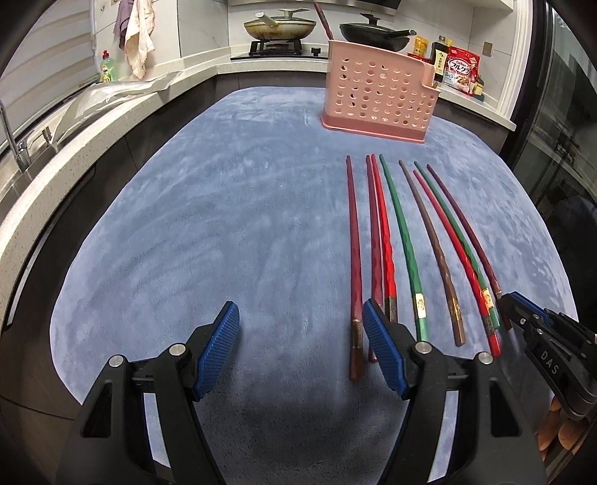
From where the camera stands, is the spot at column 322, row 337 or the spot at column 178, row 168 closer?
the spot at column 322, row 337
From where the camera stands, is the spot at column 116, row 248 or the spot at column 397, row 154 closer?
the spot at column 116, row 248
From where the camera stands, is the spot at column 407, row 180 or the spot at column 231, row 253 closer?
the spot at column 231, row 253
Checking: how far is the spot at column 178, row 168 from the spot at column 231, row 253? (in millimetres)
approx. 158 millimeters
